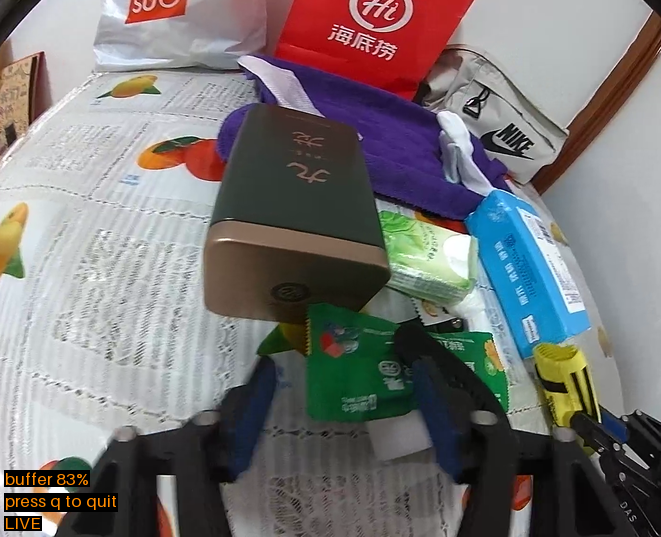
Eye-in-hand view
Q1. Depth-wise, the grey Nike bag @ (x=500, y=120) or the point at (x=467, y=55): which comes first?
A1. the point at (x=467, y=55)

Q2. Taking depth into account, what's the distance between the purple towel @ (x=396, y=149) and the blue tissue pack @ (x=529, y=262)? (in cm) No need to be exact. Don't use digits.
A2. twenty centimetres

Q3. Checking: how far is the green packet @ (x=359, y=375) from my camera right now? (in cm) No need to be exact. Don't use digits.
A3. twelve centimetres

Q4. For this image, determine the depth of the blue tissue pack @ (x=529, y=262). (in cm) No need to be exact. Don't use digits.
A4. twenty-one centimetres

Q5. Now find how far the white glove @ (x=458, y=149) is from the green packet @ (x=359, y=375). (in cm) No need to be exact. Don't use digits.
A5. twenty-eight centimetres

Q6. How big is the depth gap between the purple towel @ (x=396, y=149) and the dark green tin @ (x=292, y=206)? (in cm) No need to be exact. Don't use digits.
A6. twenty centimetres

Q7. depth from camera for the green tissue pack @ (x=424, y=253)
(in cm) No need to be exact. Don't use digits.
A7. eighteen centimetres

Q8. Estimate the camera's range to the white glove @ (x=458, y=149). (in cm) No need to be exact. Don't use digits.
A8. twenty-eight centimetres

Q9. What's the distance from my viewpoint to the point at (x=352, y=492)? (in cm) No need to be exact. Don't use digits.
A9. eleven centimetres

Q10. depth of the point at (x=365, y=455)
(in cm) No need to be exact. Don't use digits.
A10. thirteen centimetres

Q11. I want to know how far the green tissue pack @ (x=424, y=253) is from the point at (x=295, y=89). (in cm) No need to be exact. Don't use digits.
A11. twenty-three centimetres

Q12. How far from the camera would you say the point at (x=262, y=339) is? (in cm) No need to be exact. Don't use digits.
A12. fifteen centimetres

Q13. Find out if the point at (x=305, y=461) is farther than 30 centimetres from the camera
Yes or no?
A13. no

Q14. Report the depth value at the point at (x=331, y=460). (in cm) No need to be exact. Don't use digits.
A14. twelve centimetres

